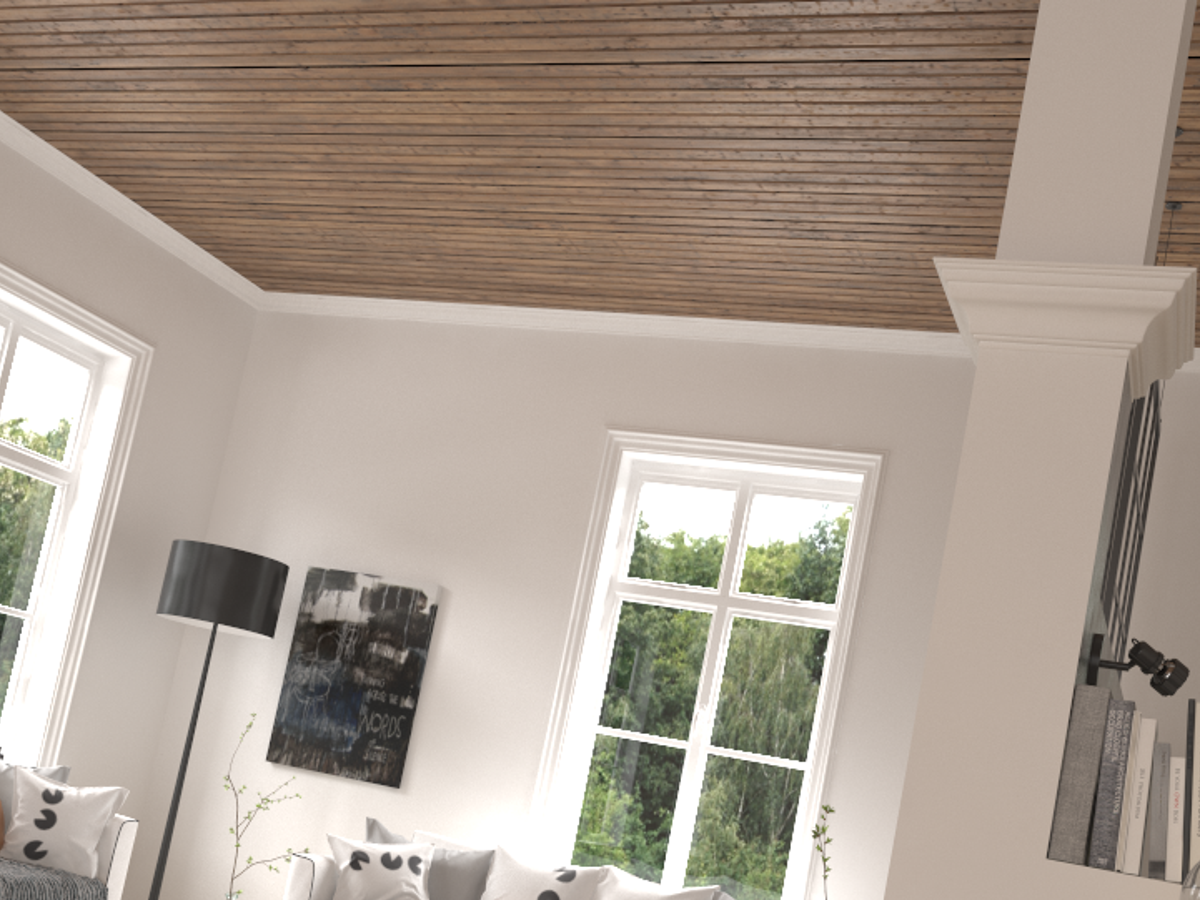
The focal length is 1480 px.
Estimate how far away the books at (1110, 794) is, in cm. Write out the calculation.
Opposite edges: (1122, 699), (1100, 868)
Physical size ≈ 26.7 cm
Size in the image = √((1122 − 1100)² + (868 − 699)²) = 170 px
Depth = focal length × physical size ÷ size in the image = 1480 × 26.7 ÷ 170 = 232.4 cm
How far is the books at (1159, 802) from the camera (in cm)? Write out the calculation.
Opposite edges: (1159, 742), (1155, 879)
Physical size ≈ 20.9 cm
Size in the image = √((1159 − 1155)² + (879 − 742)²) = 137 px
Depth = focal length × physical size ÷ size in the image = 1480 × 20.9 ÷ 137 = 225.8 cm
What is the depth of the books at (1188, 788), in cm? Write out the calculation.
Opposite edges: (1190, 698), (1188, 870)
Physical size ≈ 26.6 cm
Size in the image = √((1190 − 1188)² + (870 − 698)²) = 172 px
Depth = focal length × physical size ÷ size in the image = 1480 × 26.6 ÷ 172 = 228.9 cm
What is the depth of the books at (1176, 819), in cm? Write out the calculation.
Opposite edges: (1178, 755), (1174, 882)
Physical size ≈ 19.3 cm
Size in the image = √((1178 − 1174)² + (882 − 755)²) = 127 px
Depth = focal length × physical size ÷ size in the image = 1480 × 19.3 ÷ 127 = 224.9 cm
